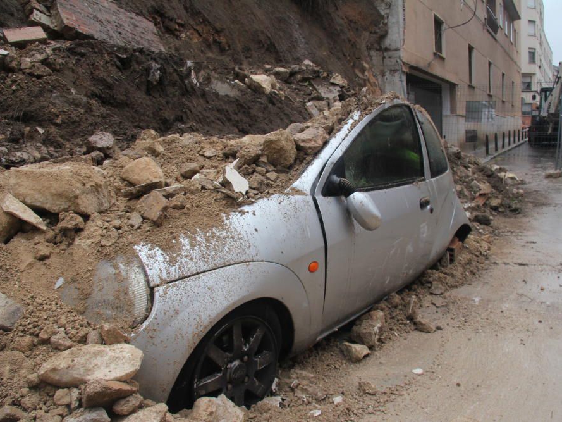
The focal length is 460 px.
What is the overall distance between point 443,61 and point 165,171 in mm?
17888

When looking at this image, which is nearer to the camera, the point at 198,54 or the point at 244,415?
the point at 244,415

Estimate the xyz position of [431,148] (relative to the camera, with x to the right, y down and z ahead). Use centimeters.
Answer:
(133, -55, 408)

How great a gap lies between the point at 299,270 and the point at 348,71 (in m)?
12.3

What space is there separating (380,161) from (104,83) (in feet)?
12.9

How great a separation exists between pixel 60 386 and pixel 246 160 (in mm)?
1643

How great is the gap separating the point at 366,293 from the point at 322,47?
1147 cm

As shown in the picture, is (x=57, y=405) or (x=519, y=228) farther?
(x=519, y=228)

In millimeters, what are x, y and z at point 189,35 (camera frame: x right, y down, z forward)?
(-1804, -3472, 9199)

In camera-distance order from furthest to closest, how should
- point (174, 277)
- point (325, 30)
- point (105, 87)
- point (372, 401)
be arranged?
1. point (325, 30)
2. point (105, 87)
3. point (372, 401)
4. point (174, 277)

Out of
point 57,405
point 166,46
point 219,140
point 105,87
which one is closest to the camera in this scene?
point 57,405

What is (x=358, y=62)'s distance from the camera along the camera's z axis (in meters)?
14.5

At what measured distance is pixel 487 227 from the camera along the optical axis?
6804mm

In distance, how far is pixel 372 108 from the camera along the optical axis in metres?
3.41

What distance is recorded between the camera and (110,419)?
1693 millimetres

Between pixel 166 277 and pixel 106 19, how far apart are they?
20.2 feet

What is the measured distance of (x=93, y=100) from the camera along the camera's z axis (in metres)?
5.35

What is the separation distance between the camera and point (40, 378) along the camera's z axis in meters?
1.74

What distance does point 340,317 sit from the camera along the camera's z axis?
3.00 meters

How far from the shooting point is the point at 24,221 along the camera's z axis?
89.3 inches

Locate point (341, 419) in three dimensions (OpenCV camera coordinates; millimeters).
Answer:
(310, 1077, 2382)

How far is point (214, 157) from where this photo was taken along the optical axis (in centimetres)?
309

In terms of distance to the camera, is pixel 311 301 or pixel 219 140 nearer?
pixel 311 301
